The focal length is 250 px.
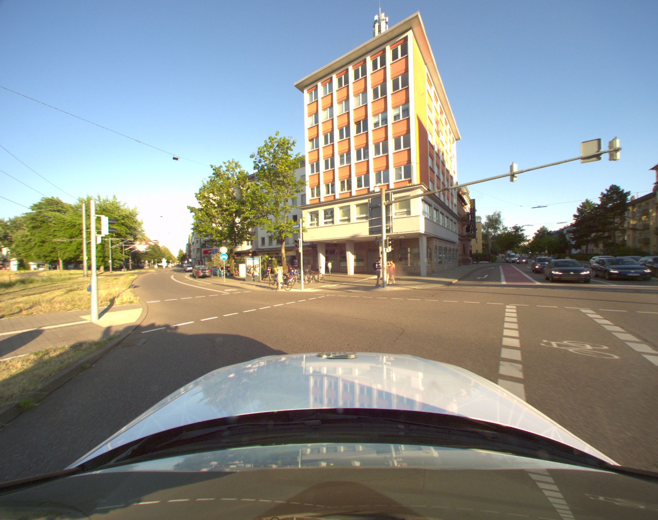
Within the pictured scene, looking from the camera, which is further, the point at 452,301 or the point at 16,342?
the point at 452,301

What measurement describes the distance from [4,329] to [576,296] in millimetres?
18325

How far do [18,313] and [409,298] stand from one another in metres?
14.2

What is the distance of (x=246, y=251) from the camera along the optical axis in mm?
44105

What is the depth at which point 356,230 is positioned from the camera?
25.1m

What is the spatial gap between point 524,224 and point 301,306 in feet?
256

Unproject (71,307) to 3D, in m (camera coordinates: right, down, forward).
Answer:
(-10.26, 1.90, 9.65)

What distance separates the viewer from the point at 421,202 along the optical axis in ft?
72.0

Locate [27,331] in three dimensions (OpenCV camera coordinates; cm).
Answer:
(-745, 176, 598)

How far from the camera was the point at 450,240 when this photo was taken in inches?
1200

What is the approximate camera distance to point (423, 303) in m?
8.97

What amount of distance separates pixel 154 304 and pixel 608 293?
61.4 feet

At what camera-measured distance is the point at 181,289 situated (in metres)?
17.1

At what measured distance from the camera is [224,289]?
17129mm

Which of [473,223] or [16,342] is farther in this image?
[473,223]

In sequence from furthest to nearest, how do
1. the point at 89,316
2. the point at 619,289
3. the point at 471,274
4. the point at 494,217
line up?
the point at 494,217
the point at 471,274
the point at 619,289
the point at 89,316

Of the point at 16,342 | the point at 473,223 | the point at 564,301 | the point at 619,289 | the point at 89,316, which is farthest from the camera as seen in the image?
the point at 473,223

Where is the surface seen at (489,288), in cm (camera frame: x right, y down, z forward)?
(844, 161, 1335)

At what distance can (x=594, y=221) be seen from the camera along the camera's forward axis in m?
52.5

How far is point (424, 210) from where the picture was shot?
77.0 feet

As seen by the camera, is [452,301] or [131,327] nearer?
[131,327]

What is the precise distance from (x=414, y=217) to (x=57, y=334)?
71.3 ft

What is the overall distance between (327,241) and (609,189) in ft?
207
